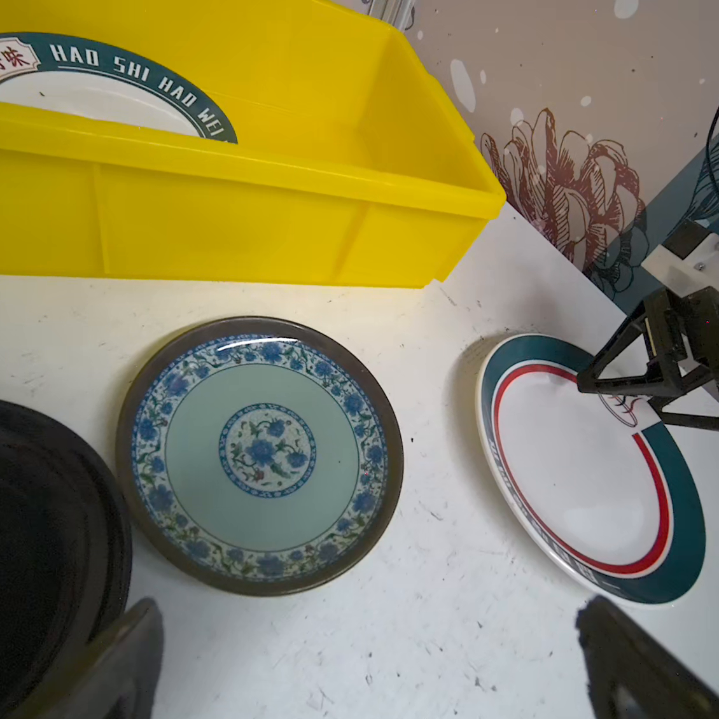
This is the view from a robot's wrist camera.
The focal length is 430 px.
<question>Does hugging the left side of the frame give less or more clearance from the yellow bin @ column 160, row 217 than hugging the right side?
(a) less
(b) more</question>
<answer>a</answer>
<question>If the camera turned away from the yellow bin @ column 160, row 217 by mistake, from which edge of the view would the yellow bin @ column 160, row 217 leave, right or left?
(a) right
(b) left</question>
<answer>b</answer>
